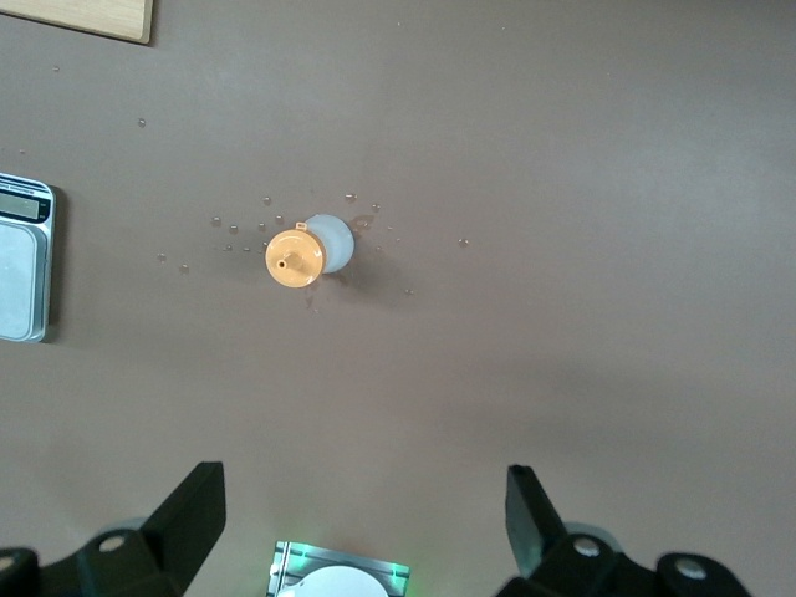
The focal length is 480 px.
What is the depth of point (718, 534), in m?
0.66
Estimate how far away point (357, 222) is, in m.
0.59
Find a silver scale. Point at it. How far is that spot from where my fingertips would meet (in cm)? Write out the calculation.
Where the fingertips would meet: at (369, 475), depth: about 16.4 cm
Silver scale: at (26, 199), depth: about 57.1 cm
Forward = object depth - fingertip depth = 57.1 - 16.4 = 40.7 cm
Right of the fingertips: about -43.8 cm
Down from the fingertips: about -18.1 cm
Total distance = sqrt(forward^2 + right^2 + down^2) = sqrt(40.7^2 + (-43.8)^2 + (-18.1)^2) = 62.5 cm
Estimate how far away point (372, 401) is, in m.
0.63
